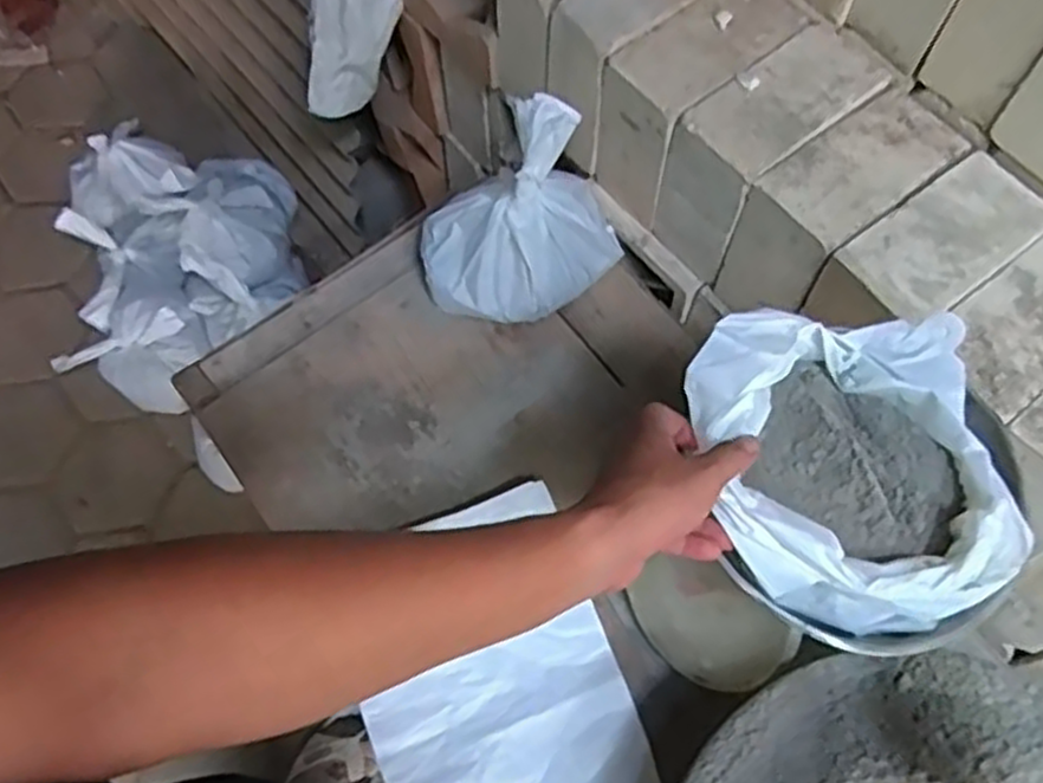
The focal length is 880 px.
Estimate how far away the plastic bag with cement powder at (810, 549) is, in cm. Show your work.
Edges: (716, 519), (1027, 521)
Actual size ≈ 22.1 cm
Size in the image = √((1027 - 716)² + (521 - 519)²) = 311 px
Depth = focal length × actual size / size in the image = 880 × 22.1 / 311 = 62.5 cm
